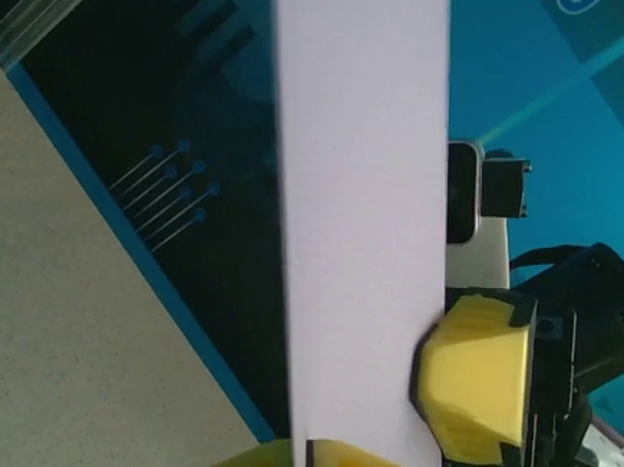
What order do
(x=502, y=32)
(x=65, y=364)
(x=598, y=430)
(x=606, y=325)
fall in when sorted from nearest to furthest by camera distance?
(x=606, y=325), (x=598, y=430), (x=65, y=364), (x=502, y=32)

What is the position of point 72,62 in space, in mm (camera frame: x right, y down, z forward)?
(-350, -250, 816)

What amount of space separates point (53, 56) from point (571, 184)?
73.1cm

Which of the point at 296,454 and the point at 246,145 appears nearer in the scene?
the point at 296,454

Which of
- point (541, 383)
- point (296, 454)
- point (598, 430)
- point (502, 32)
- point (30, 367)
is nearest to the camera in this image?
point (296, 454)

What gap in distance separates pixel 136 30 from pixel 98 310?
408 mm

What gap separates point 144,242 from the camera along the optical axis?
0.824 m

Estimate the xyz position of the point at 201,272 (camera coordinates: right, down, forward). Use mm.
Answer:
(-162, 58, 812)

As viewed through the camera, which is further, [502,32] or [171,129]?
[171,129]

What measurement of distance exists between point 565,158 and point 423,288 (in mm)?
585

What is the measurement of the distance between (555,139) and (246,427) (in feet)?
1.748

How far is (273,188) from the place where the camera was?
2.562 ft

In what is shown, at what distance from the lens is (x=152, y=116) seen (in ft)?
2.634

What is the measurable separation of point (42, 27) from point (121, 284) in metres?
0.401

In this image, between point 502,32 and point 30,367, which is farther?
point 502,32

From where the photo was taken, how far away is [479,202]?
0.226 m

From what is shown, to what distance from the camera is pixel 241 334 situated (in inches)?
31.87

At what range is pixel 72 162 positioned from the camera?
796 mm

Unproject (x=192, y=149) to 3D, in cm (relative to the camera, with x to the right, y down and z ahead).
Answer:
(-16.9, -11.8, 79.6)

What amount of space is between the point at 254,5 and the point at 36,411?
1.864 ft

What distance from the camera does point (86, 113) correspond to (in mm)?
821

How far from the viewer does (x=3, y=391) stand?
45.1cm

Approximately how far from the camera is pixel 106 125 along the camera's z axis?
2.680 feet
